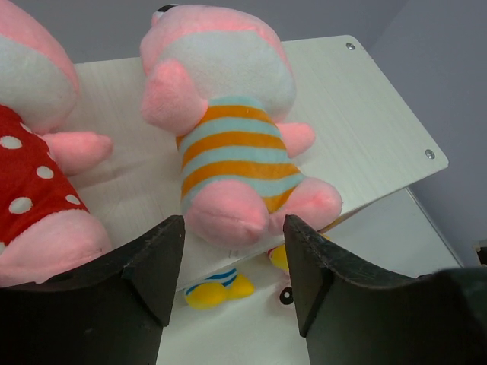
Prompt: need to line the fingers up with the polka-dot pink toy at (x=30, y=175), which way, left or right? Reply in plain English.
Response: It's left for the polka-dot pink toy at (x=30, y=175).

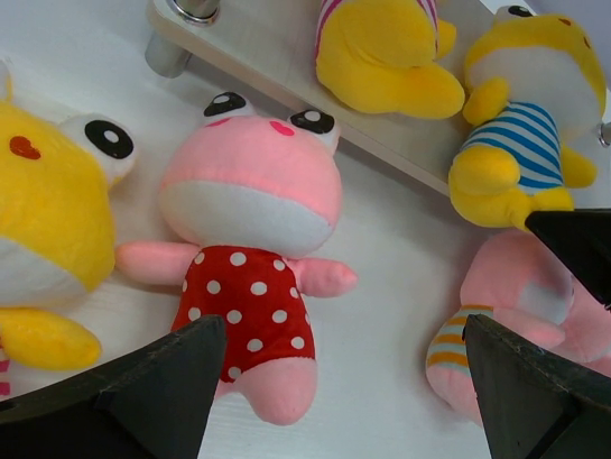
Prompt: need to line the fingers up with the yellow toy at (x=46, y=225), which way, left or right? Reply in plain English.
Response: It's left for the yellow toy at (x=46, y=225).

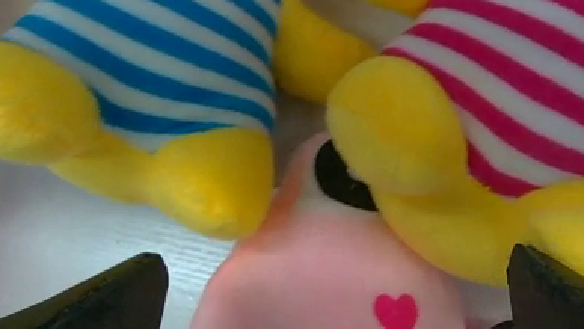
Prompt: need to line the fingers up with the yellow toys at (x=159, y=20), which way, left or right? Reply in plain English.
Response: It's left for the yellow toys at (x=159, y=20).

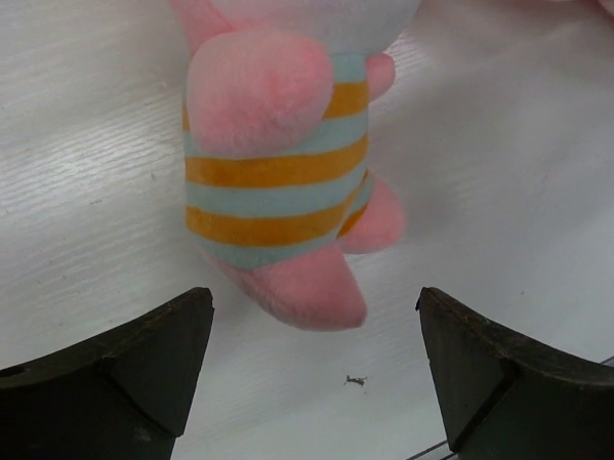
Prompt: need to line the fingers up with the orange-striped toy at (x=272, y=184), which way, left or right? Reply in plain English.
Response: It's left for the orange-striped toy at (x=272, y=184).

